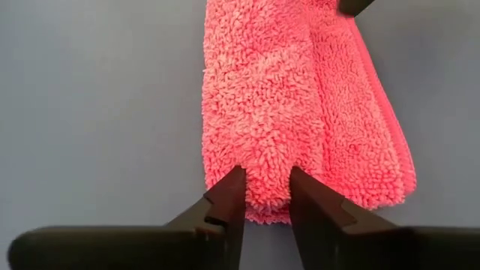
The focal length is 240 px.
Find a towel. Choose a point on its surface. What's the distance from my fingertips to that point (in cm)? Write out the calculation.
Where the fingertips would meet: pixel (264, 177), depth ≈ 10.9 cm
Towel: pixel (297, 112), depth ≈ 11.0 cm
Ahead = object depth − fingertip depth = 11.0 − 10.9 = 0.1 cm
Right of the fingertips ≈ 1.5 cm
Down from the fingertips ≈ -2.9 cm
Total distance = √(ahead² + right² + down²) = √(0.1² + 1.5² + (-2.9)²) = 3.3 cm
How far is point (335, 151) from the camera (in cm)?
12.1
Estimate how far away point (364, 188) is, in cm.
11.4
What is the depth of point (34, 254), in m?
0.034
